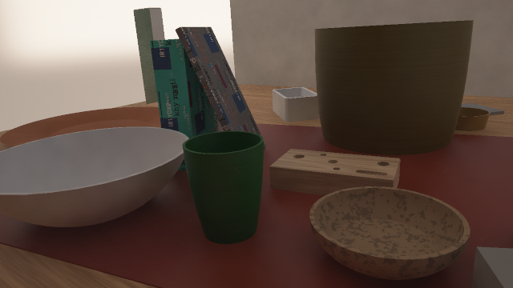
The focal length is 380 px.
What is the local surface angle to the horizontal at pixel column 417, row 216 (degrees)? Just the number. 52
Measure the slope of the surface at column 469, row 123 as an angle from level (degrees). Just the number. 81
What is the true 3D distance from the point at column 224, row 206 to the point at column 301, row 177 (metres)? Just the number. 0.103
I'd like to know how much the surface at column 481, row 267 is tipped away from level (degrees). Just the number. 90
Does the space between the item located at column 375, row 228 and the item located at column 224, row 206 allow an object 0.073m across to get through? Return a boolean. False
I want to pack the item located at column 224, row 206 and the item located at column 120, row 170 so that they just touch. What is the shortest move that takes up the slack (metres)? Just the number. 0.021
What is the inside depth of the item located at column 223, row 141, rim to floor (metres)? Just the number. 0.065
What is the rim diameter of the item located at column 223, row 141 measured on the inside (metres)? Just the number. 0.051
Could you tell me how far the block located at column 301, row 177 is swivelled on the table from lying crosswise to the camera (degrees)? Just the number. 25
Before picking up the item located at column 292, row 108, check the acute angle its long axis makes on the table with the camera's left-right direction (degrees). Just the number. 80
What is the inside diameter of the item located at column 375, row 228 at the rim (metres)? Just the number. 0.085
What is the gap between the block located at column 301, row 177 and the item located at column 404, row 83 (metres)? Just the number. 0.064
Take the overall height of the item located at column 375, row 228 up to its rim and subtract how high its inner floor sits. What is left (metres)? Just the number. 0.019
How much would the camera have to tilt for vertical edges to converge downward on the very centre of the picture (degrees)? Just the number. 73
